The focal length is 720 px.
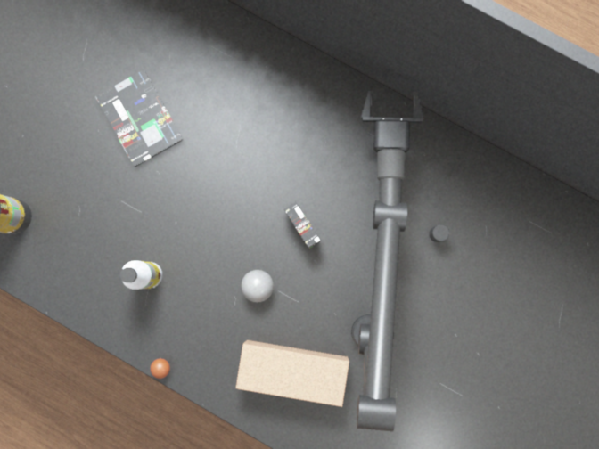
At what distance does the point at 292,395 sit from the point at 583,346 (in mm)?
610

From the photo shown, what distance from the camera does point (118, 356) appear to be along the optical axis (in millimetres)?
1515

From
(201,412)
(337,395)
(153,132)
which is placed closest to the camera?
(337,395)

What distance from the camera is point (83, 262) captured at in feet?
5.02

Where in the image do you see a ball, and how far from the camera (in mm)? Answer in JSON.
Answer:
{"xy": [257, 286], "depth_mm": 1451}

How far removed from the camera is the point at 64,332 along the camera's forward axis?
2302mm

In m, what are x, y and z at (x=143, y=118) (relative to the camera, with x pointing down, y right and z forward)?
(-0.227, -0.335, 1.538)

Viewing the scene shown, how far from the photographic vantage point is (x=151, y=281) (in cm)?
144.1

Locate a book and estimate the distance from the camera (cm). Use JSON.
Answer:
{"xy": [139, 118], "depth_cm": 153.8}

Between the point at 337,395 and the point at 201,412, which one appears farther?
the point at 201,412

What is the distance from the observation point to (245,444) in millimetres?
2262

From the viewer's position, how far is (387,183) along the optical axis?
1.36 m

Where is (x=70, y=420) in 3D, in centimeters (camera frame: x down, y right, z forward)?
(62.3, -72.8, 228.2)

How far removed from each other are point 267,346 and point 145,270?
287mm

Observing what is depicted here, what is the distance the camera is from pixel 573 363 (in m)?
1.49

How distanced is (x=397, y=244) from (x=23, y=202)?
799mm

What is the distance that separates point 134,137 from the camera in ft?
5.04

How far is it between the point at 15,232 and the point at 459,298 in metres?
0.95

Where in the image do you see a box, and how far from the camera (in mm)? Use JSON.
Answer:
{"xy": [302, 224], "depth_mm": 1451}

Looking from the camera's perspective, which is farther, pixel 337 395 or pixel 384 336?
pixel 337 395
